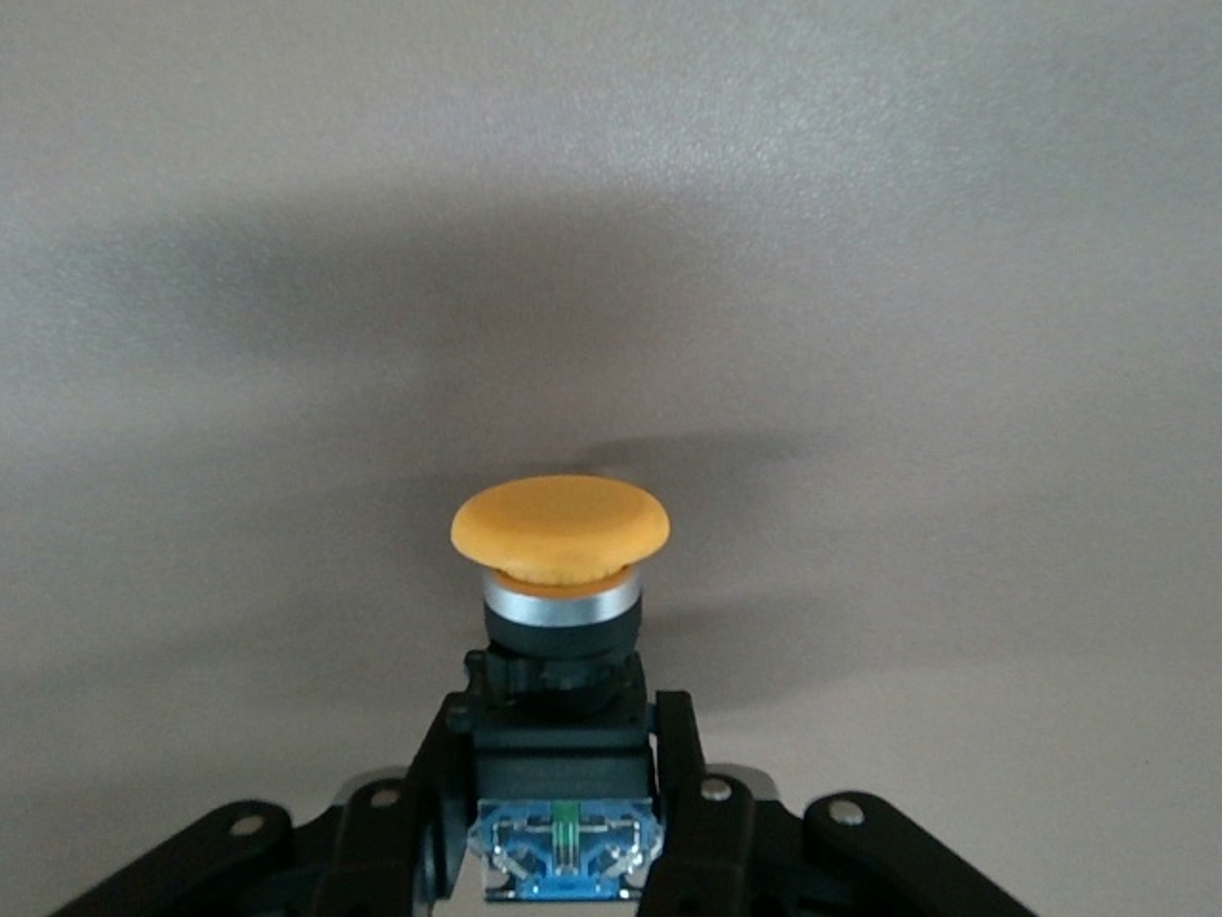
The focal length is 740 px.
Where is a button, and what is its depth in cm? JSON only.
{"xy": [554, 530], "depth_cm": 13.9}
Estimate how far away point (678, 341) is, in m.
0.16
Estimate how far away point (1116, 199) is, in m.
0.15
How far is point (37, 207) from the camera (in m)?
0.15
